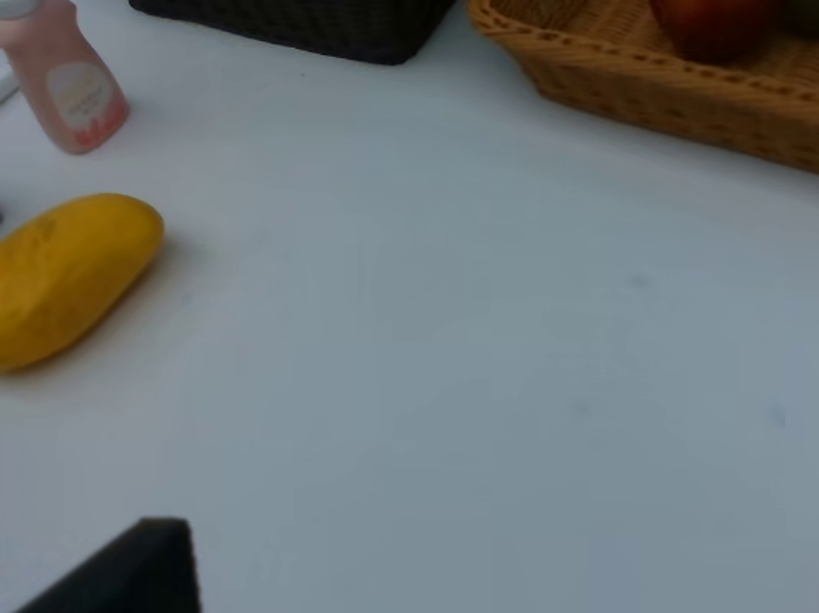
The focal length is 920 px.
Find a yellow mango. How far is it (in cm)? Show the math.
Location: (69, 276)
Edges: (33, 219), (98, 323)
Size in pixels = sqrt((98 - 33)^2 + (323 - 219)^2) = 123 px
True size: about 6.0 cm
Distance from the camera = focal length * true size / size in pixels = 920 * 6.0 / 123 = 44.9 cm
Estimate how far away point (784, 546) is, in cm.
38.6
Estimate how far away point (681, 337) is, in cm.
45.6
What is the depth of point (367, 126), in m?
0.578
